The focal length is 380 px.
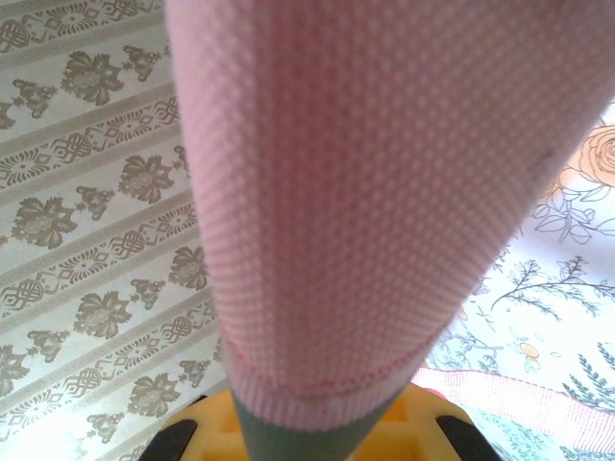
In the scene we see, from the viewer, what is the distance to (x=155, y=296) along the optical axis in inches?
20.90

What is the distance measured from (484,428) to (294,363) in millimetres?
372

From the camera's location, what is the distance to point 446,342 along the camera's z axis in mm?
329

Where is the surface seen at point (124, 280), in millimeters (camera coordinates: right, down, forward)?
(-256, 70, 514)

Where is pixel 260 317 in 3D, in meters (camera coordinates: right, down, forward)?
(-0.006, 0.011, 0.049)

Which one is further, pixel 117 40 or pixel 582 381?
pixel 117 40

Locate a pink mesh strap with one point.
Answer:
(384, 192)

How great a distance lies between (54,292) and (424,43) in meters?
0.57

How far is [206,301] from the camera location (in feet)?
1.83

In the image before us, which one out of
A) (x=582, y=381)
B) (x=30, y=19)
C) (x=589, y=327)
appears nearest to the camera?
(x=589, y=327)

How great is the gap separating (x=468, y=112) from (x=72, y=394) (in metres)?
0.62

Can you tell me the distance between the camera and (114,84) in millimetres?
488

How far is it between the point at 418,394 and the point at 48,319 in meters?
0.56

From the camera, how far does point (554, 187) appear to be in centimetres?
17.1

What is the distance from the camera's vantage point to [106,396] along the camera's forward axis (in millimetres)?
517

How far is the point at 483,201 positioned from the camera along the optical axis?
0.05 metres

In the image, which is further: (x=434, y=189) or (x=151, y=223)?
(x=151, y=223)

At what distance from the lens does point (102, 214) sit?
49.6 cm
